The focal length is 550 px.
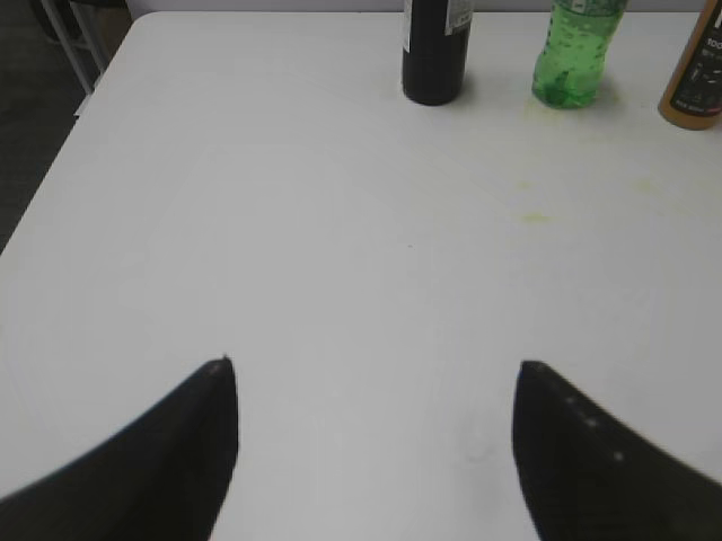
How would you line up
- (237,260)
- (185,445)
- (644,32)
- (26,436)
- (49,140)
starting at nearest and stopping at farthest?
(185,445) < (26,436) < (237,260) < (644,32) < (49,140)

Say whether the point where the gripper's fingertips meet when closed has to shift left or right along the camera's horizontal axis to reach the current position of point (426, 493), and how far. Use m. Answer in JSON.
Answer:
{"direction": "right", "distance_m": 0.036}

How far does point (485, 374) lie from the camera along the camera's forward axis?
1.261ft

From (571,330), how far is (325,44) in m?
0.438

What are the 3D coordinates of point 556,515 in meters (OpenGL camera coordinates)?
(0.033, -0.045, -0.096)

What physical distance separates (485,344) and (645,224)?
0.623 ft

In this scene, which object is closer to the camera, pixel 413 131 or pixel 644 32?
pixel 413 131

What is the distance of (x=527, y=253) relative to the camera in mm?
453

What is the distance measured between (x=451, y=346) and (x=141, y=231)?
10.85 inches

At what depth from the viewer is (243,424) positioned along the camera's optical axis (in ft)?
1.196

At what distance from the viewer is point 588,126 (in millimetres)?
554

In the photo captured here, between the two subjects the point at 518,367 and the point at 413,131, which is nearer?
the point at 518,367

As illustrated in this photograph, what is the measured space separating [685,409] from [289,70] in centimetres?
49.6

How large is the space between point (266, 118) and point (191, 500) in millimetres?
511

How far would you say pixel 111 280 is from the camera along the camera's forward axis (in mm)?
440

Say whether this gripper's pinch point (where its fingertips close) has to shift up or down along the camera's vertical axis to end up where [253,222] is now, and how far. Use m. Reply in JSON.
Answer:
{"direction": "up", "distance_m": 0.060}

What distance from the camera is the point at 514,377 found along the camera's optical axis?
384 mm

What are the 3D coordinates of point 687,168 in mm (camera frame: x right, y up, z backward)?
(298, 80, -515)

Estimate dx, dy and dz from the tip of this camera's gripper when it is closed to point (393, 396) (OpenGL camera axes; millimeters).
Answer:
(17, -63, -256)

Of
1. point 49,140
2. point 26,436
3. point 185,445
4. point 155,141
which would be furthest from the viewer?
point 49,140

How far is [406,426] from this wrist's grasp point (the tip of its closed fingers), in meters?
0.256

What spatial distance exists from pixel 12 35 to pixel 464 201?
238.9 centimetres

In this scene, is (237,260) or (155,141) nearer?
(237,260)

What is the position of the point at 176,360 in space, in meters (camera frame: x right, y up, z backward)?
(-0.133, -0.075, -0.395)

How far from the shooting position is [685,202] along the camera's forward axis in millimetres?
488

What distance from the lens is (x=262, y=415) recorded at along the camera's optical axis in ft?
1.208

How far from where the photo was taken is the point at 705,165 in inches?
20.42
